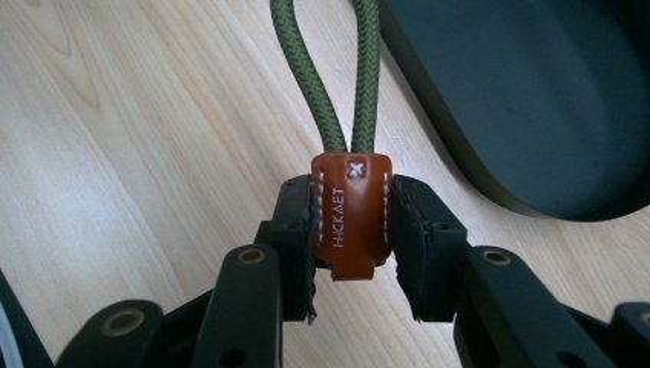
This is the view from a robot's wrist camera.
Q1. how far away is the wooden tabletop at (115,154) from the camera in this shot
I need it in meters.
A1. 0.211

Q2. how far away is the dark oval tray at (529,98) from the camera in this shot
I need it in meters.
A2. 0.222

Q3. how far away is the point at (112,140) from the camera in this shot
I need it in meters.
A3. 0.212

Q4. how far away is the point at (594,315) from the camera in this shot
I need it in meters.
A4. 0.215

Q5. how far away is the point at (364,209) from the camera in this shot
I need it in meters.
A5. 0.093

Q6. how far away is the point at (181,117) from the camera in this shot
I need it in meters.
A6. 0.214

